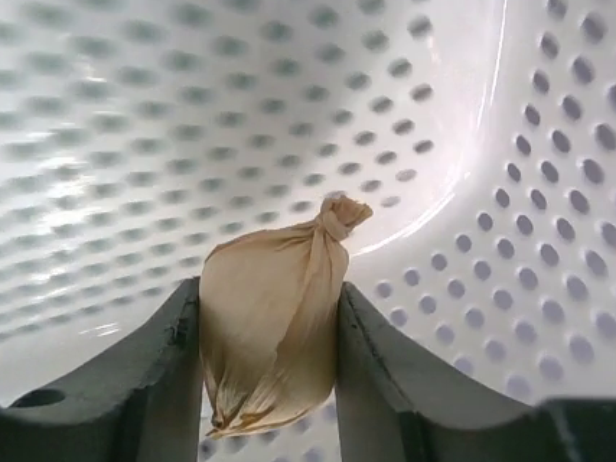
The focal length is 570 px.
Judging from the image, how far is the white basket at column 95, row 48 from point column 68, row 84? Answer: Measured point to point, the white basket at column 95, row 48 and point column 68, row 84 are 12 mm apart.
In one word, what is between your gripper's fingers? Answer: Bundle
Relative to the camera, is the white basket at column 95, row 48 farther off than point column 82, row 292? (yes/no) Answer: no
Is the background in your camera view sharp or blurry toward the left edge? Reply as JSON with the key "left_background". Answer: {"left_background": "blurry"}
In the actual world, point column 295, row 194 is how far from point column 196, row 191? Answer: The vector from point column 295, row 194 to point column 196, row 191 has a length of 30 mm.
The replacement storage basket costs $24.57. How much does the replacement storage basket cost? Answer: The replacement storage basket costs $24.57.
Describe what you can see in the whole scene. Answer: My dark gripper fingers are at the bottom of the view, around a tan, wrapped bundle with a twisted or knotted top. Behind it is a white basket with rows of oval holes in its surfaces.
Estimate how far from the lens point column 458, row 243 is. Answer: From where the picture was taken, point column 458, row 243 is about 188 mm away.
